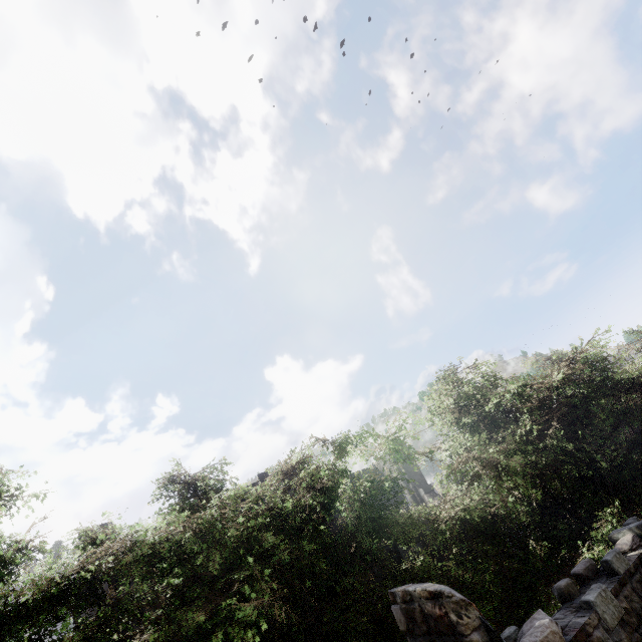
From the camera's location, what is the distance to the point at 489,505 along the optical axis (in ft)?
41.7

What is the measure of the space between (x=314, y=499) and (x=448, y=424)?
20.9ft

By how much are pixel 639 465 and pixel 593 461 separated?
1.30m

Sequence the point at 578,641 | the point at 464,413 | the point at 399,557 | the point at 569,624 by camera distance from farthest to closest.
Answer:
the point at 399,557 > the point at 464,413 > the point at 569,624 > the point at 578,641

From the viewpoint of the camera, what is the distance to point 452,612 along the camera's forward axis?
158 inches

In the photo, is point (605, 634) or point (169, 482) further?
point (169, 482)

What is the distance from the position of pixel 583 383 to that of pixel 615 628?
23.9 ft

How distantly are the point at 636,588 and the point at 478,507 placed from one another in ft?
20.9

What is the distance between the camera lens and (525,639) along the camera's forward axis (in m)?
4.54

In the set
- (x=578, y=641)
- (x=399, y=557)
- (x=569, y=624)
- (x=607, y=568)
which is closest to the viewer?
(x=578, y=641)

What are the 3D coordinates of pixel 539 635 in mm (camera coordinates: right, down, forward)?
(3093, 4458, 4551)

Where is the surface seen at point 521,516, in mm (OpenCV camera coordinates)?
(7009, 6833, 11242)

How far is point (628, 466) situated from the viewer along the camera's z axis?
38.9ft

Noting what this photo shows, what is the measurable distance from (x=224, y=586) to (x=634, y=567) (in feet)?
26.0

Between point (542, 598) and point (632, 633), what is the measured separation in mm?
3460

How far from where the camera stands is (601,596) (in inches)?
212

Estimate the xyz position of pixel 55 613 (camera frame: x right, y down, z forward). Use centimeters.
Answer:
(-447, 493, 541)

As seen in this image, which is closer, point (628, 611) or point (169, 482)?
point (628, 611)

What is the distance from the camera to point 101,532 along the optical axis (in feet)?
26.7

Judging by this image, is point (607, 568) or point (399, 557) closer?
point (607, 568)

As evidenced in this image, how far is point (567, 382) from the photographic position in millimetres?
10719

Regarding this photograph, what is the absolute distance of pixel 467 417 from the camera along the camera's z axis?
12.0m

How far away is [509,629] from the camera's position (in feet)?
16.6
